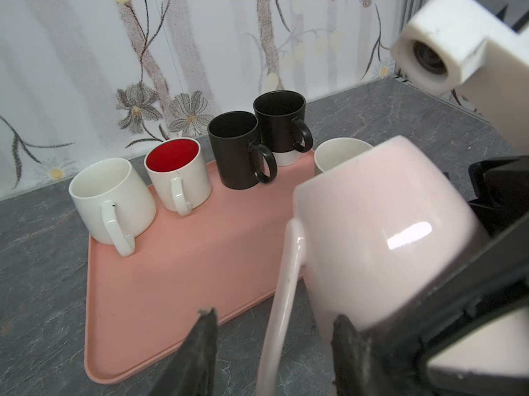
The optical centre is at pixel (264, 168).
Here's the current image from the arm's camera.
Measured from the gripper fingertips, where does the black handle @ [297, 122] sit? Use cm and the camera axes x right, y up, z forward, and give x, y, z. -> (3.6, 11.9, 34.3)
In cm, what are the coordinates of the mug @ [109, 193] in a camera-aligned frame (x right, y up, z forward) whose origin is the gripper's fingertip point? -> (-21.1, 2.1, 26.0)
